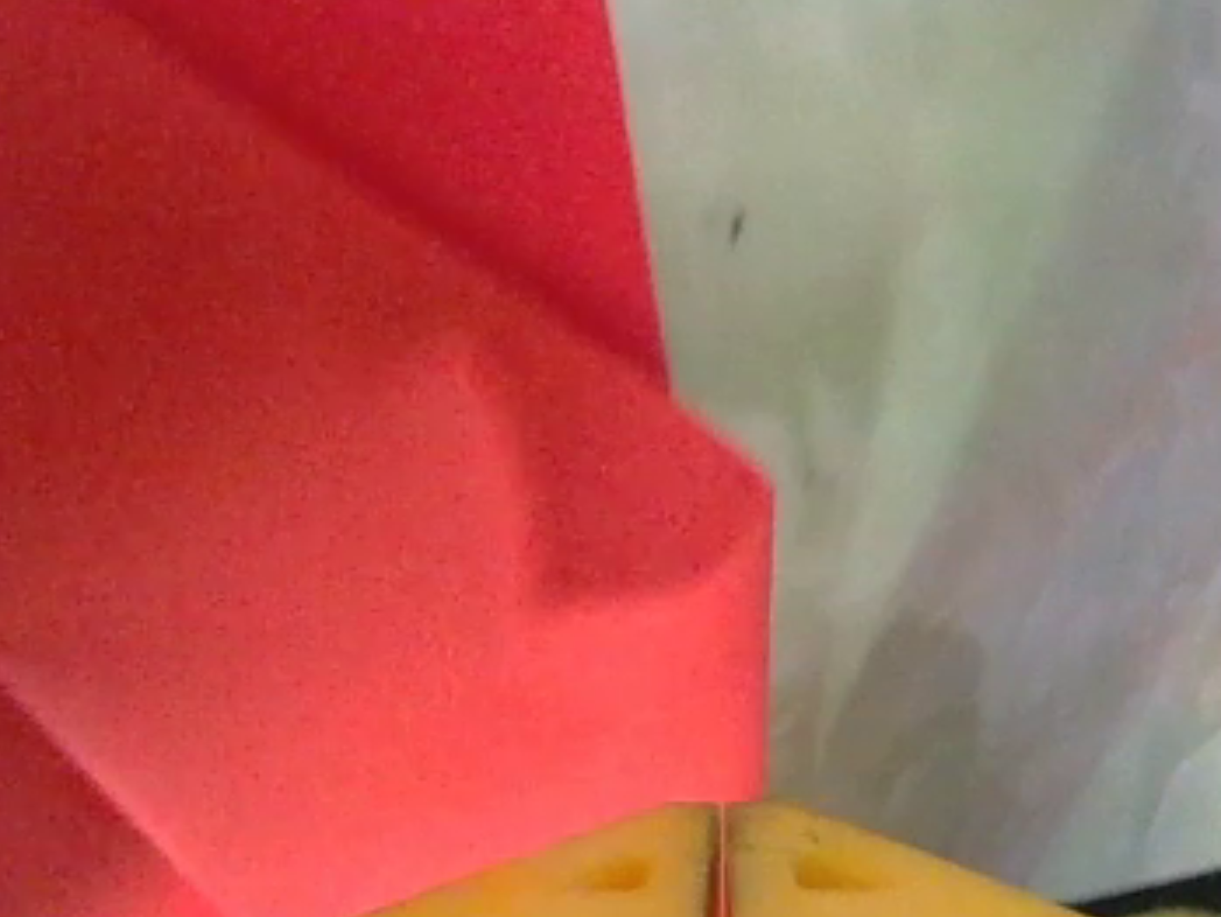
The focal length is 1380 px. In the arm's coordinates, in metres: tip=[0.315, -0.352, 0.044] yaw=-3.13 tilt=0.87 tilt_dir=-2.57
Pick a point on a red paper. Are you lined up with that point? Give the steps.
Red paper: pixel (351, 589)
Going straight down, the gripper lands at: (548, 709)
Error right in the picture: about -0.016 m
Error up in the picture: about 0.012 m
Picture right, in the arm's axes = (cos(yaw), sin(yaw)) = (cos(-3.13), sin(-3.13)) = (-1.000, -0.012)
Picture up, in the arm's axes = (-sin(yaw), cos(yaw)) = (0.012, -1.000)
Move = error right * picture right + error up * picture up = -0.016 * (-1.000, -0.012) + 0.012 * (0.012, -1.000) = (0.016, -0.012) m
Target = tip + move = (0.315, -0.352) + (0.016, -0.012) = (0.331, -0.364) m
Length of the move = sqrt(0.016^2 + (-0.012)^2) = 0.02000 m
Lined up (within 0.02 m)? 0.02000 >= 0.02, so no
